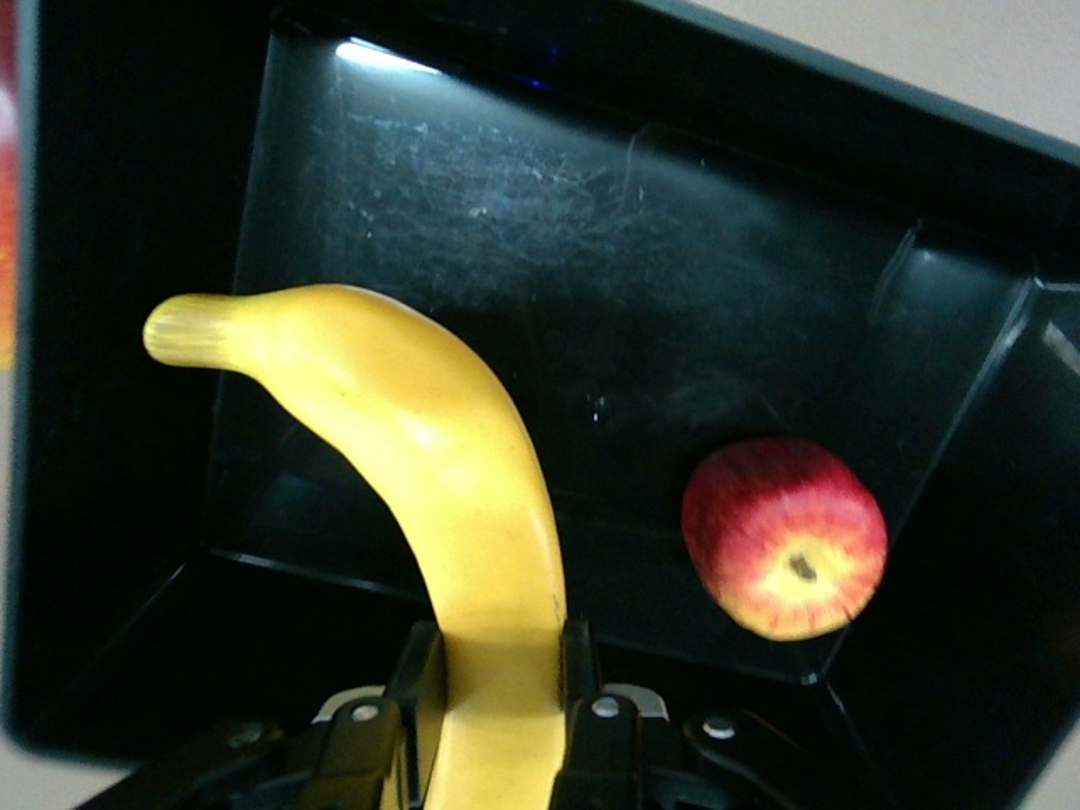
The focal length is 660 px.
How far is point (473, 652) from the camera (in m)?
0.148
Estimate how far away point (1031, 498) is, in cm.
23.5
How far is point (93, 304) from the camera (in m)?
0.172
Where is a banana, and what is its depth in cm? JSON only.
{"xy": [442, 488], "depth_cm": 14.2}
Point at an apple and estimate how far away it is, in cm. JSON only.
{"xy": [787, 537], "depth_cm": 22.2}
